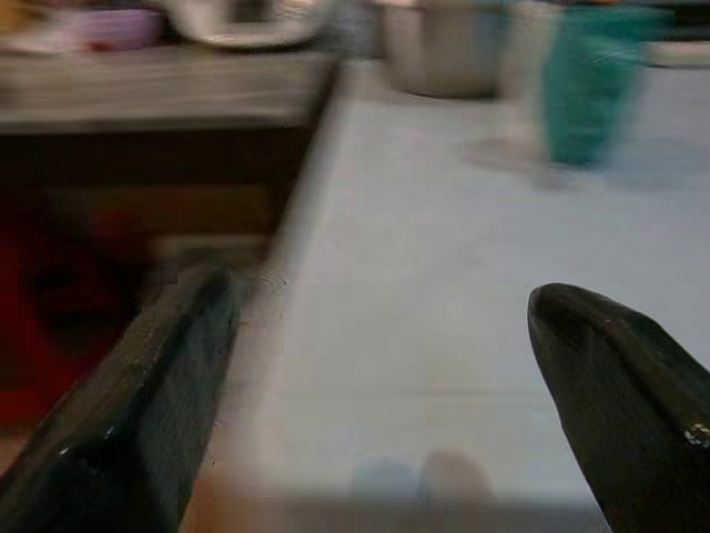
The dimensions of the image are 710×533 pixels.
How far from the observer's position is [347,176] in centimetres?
33.5

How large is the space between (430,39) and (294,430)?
0.445m

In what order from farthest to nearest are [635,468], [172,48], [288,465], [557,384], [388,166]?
1. [172,48]
2. [388,166]
3. [288,465]
4. [557,384]
5. [635,468]

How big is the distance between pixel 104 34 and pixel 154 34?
94mm

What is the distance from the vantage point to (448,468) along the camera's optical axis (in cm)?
13.8

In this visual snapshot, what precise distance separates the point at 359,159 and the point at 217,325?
29.6 cm

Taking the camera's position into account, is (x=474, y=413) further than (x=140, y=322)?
Yes

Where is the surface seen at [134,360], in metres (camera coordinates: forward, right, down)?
(0.064, -0.032, 0.013)

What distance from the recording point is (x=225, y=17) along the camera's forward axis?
0.807 m

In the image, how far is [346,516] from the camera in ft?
0.466

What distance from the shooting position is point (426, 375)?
0.170m

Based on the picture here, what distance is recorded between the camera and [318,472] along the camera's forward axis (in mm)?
138

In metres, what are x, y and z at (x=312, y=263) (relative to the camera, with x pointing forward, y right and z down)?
(0.236, -0.023, -0.002)

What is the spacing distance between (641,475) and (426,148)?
0.340 metres

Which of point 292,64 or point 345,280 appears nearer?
point 345,280

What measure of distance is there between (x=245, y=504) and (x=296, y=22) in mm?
830

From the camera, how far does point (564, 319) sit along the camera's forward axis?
8.7 cm

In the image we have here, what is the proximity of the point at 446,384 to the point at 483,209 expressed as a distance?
14.7cm

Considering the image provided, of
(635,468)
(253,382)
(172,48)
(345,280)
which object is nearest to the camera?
(635,468)

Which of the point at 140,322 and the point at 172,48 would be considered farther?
the point at 172,48

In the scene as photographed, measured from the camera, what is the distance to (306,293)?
215 millimetres

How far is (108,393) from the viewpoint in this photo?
0.195ft

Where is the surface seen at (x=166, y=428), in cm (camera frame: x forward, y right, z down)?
(6.4, -2.7, 2.3)
